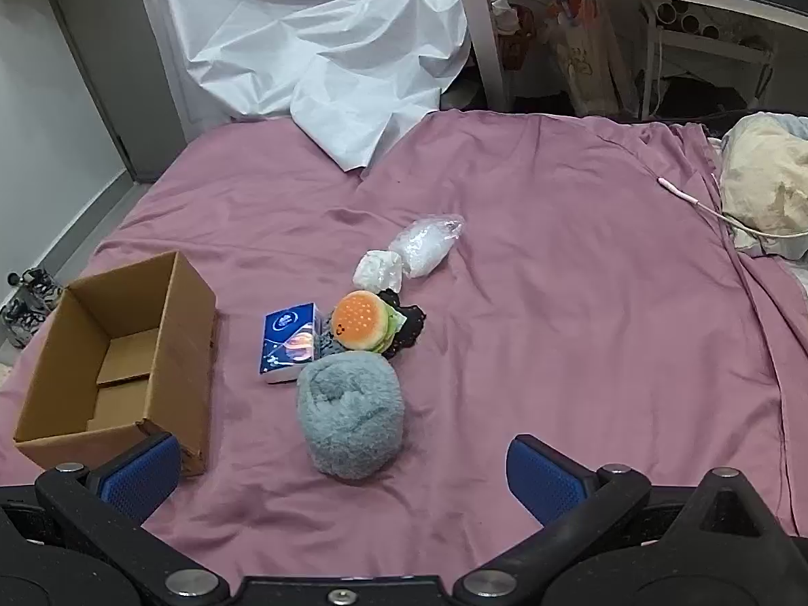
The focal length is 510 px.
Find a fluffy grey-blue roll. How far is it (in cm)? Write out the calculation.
Pixel: (348, 395)
Edges: (338, 354), (366, 476)
Apparent span = sqrt((366 - 338)^2 + (476 - 354)^2) = 125 px
Physical span: about 9.5 cm
Depth = focal length * physical span / apparent span = 510 * 9.5 / 125 = 38.8 cm
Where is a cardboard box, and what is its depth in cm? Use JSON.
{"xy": [126, 355], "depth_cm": 55.1}
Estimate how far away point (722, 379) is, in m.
0.342
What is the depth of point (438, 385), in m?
0.418
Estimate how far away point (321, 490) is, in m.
0.382
